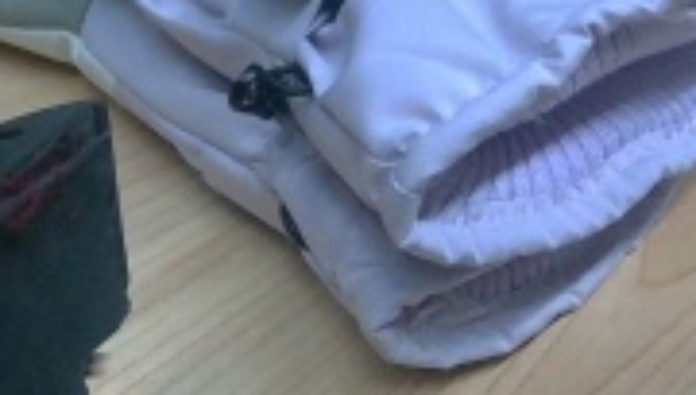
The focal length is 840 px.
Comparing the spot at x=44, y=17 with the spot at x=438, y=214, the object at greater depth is the spot at x=44, y=17.
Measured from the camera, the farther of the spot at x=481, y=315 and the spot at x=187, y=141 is the spot at x=187, y=141.
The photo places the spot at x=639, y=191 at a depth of 16.3 centimeters.
